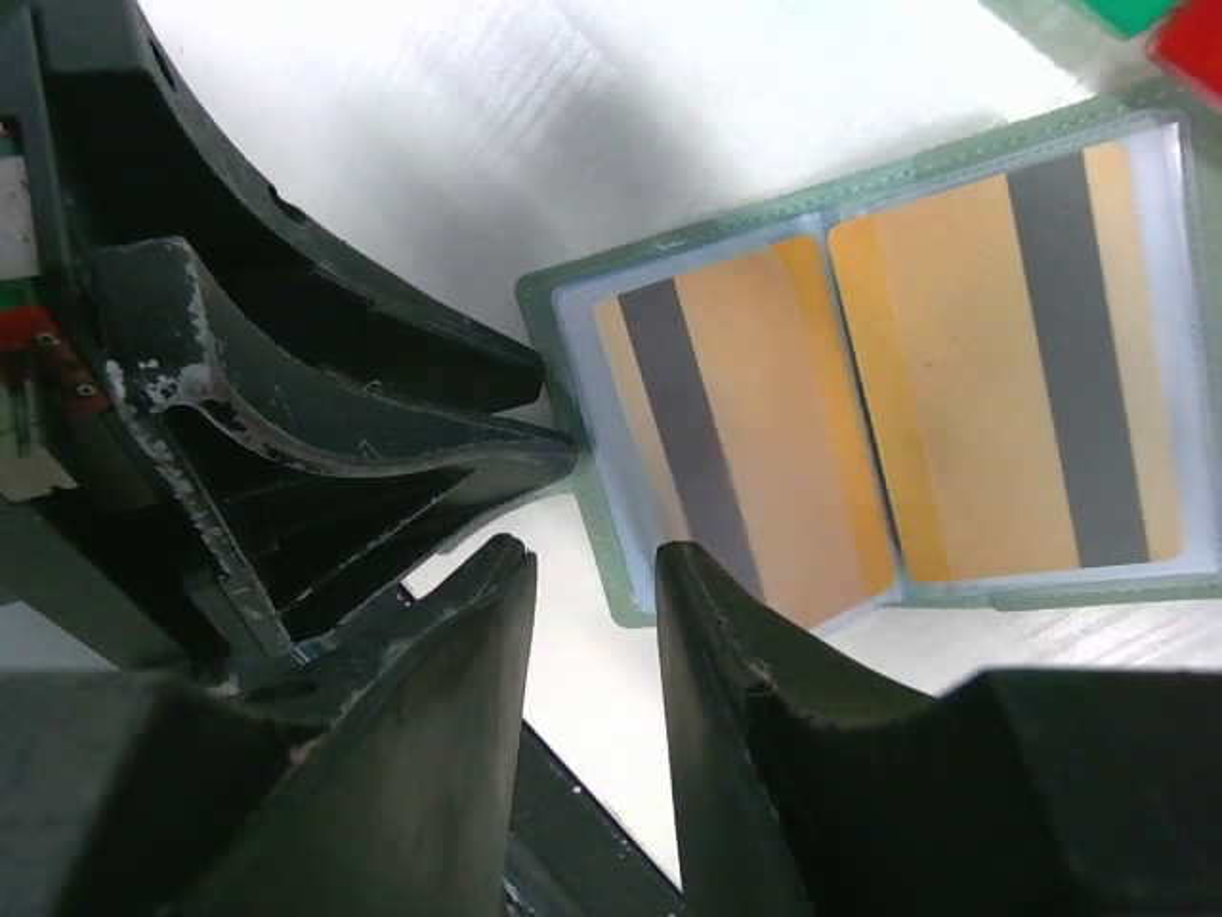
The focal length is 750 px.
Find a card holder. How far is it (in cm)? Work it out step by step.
Pixel: (923, 381)
Edge pixels: (860, 175), (982, 601)
Span in pixels = sqrt((982 - 860)^2 + (601 - 175)^2) = 443 px
Actual span: about 10.4 cm
Distance = focal length * actual span / span in pixels = 750 * 10.4 / 443 = 17.6 cm
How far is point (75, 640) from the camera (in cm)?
11.8
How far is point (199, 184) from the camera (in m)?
0.112
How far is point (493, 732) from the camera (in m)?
0.099
